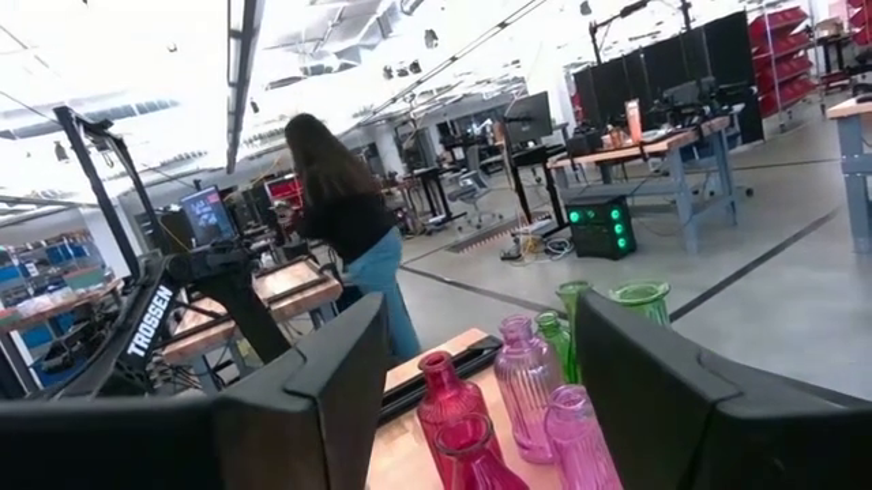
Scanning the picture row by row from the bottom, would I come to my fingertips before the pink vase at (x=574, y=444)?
no

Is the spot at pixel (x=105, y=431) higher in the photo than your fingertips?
no

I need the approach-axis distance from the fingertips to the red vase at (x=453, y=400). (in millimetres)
202

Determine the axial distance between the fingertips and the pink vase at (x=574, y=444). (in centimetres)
15.4

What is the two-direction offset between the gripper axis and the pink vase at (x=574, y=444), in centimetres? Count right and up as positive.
[9.2, -19.7]

